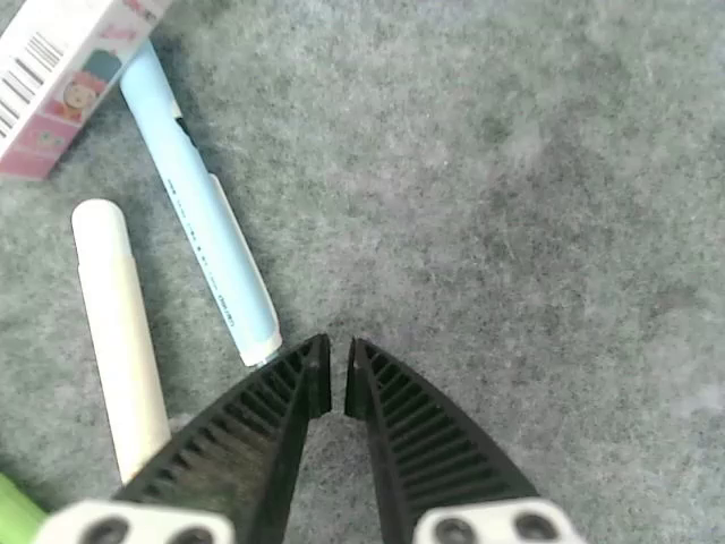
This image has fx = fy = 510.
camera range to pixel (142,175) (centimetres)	13.1
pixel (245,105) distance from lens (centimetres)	13.6
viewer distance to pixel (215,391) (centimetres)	13.0
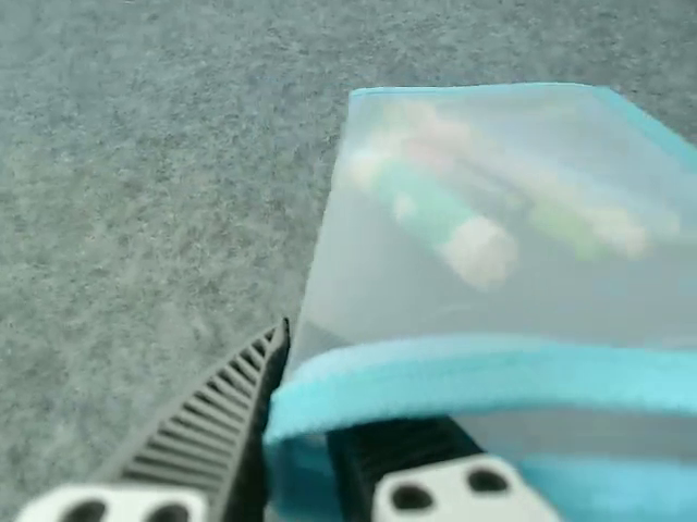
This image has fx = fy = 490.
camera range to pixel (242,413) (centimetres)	9.0
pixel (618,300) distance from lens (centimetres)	17.0
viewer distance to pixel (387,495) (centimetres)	6.9
